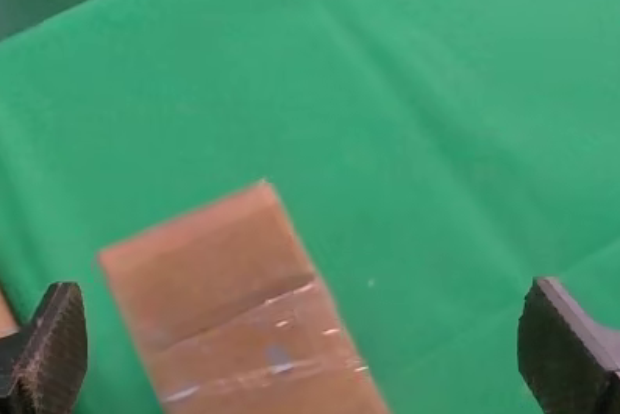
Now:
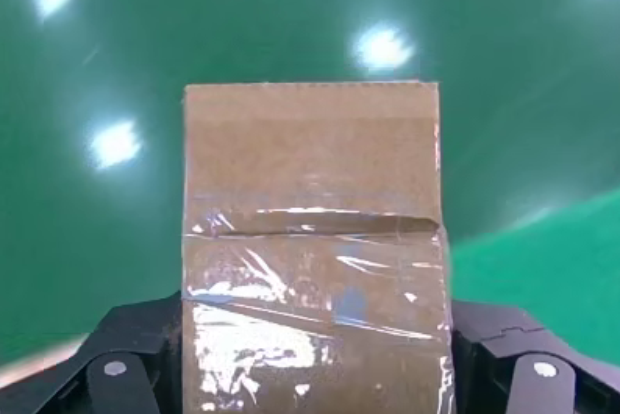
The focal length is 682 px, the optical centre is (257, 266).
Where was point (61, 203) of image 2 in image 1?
out of view
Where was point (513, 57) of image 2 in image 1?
out of view
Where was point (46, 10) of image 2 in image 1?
out of view
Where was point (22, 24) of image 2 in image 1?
out of view
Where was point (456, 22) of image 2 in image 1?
out of view
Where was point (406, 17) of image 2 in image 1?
out of view
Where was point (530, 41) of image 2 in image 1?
out of view
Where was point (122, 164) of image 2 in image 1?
out of view
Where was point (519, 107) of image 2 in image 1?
out of view
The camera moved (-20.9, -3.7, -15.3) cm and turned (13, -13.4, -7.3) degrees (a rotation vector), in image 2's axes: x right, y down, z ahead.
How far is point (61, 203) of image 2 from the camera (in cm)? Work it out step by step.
In image 1: out of view, so can't triangulate
Depth ≈ 70.8 cm
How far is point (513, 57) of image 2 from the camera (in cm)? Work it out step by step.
In image 1: out of view, so can't triangulate
Depth ≈ 72.3 cm
